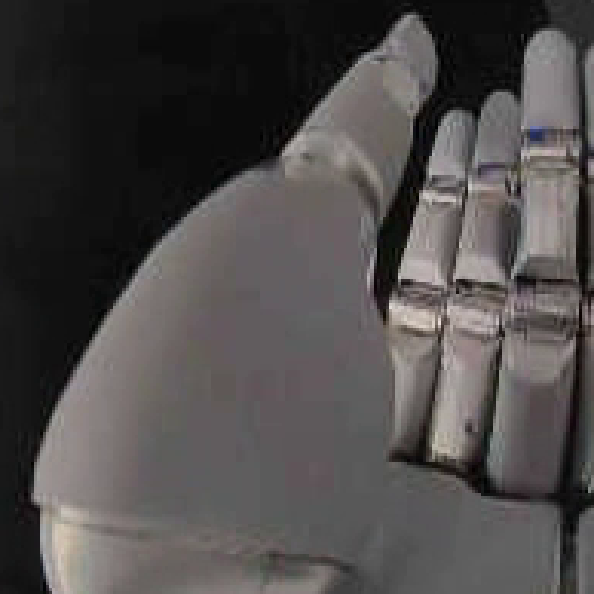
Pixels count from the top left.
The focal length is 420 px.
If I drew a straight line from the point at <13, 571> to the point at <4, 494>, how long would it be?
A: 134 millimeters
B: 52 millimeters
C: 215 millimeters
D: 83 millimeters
A
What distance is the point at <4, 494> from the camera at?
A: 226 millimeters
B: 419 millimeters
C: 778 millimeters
C
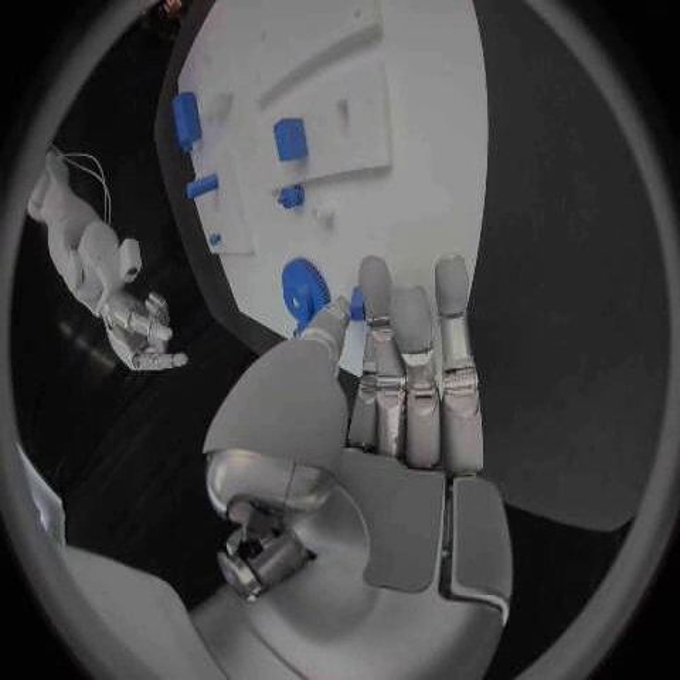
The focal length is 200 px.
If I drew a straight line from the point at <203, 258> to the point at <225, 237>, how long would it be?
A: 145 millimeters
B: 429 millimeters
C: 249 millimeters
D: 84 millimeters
C
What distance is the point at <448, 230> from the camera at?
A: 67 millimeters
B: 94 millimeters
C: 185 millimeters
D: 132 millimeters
B
